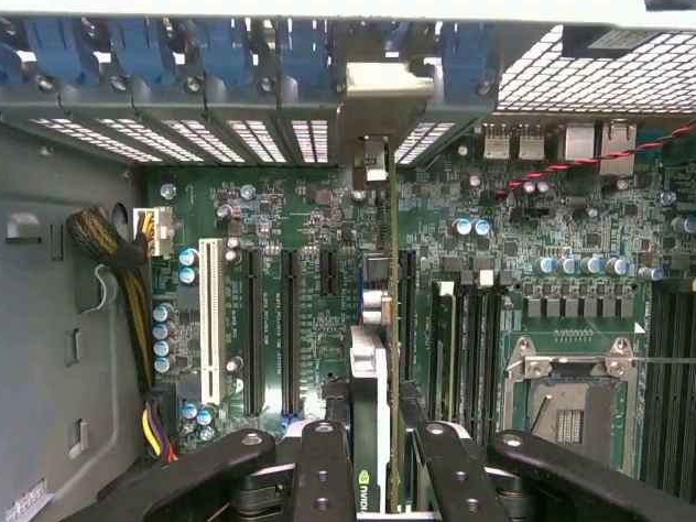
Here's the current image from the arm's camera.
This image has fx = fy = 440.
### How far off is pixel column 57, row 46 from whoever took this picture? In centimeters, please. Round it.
Around 10 cm.

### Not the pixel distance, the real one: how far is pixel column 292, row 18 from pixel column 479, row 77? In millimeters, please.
That's roughly 56 mm.

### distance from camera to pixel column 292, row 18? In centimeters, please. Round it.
Maybe 8 cm.

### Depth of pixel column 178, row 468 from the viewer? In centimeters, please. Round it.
Its depth is about 9 cm.

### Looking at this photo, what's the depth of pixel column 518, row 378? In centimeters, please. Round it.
I'd estimate 24 cm.

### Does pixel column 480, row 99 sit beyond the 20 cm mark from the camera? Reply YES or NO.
NO.

